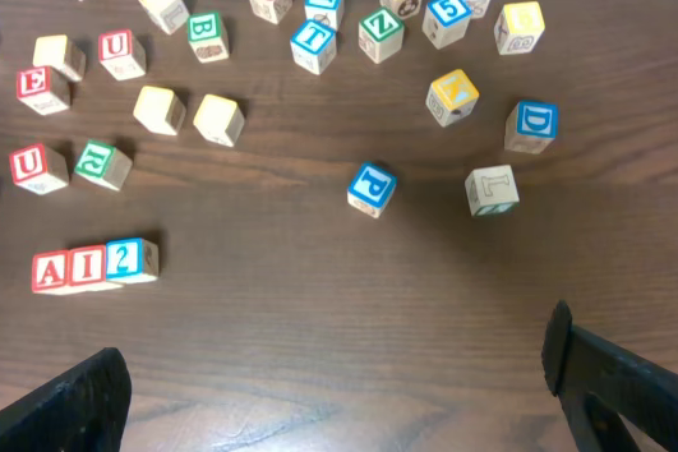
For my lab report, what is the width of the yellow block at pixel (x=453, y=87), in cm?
2.9 centimetres
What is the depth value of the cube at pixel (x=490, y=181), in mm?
319 millimetres
